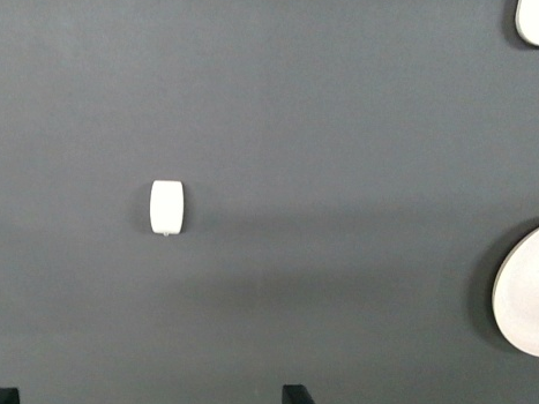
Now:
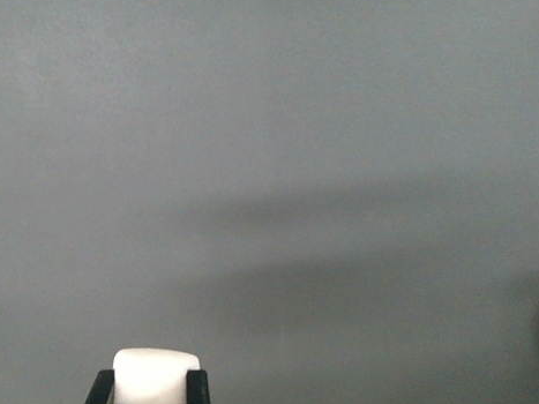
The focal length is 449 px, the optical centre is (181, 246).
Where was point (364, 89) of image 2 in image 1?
[341, 75]
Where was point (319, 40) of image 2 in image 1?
[307, 31]
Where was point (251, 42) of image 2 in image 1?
[252, 27]
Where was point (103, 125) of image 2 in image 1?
[124, 85]
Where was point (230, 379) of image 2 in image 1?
[212, 313]
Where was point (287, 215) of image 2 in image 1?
[271, 175]
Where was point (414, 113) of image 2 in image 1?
[381, 99]
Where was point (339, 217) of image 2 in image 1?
[313, 181]
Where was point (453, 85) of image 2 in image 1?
[413, 78]
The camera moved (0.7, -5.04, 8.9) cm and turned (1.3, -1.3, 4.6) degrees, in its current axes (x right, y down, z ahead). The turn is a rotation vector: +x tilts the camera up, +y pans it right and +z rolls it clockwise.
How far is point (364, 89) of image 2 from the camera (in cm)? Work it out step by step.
In image 1: (341, 75)
Lens distortion: small
With the camera's turn undone = (341, 75) rotated by (-1.3, 1.3, -4.6) degrees = (337, 73)
Shift in x = 337 − 364 = -27 px
Pixels from centre = 337 − 181 = 156 px
Depth = (focal length × move right − pixels from centre × move ahead) ÷ shift = (449 × 0.7 − 156 × 8.9) ÷ (-27) = (314.3 − 1388.4) ÷ (-27) = -1074.1 ÷ (-27) = 39.8 cm
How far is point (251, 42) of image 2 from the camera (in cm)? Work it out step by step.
In image 1: (252, 27)
Lens distortion: small
With the camera's turn undone = (252, 27) rotated by (-1.3, 1.3, -4.6) degrees = (244, 33)
Shift in y = 33 − 42 = -9 px, too small to triangulate
Estimated depth ≈ 39.5 cm
